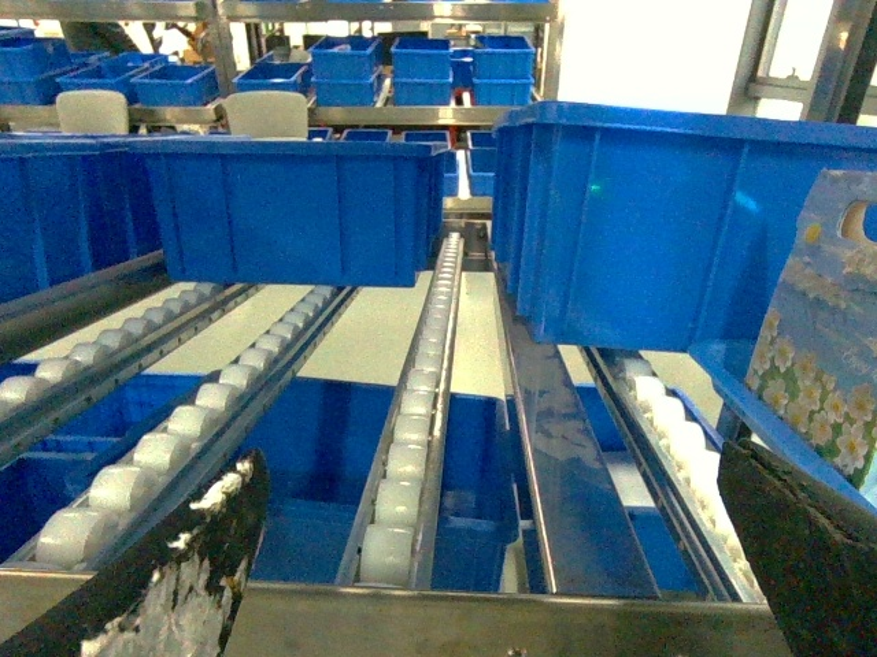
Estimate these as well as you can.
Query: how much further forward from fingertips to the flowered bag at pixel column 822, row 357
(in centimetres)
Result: 16.4 centimetres
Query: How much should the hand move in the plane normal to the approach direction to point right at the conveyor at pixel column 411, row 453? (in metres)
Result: 0.029 metres to the left, 0.150 metres down
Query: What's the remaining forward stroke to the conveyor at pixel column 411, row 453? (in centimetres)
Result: 16.8 centimetres
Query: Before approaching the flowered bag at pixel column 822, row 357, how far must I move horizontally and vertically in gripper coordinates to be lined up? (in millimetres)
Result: 186 millimetres to the right, 82 millimetres down
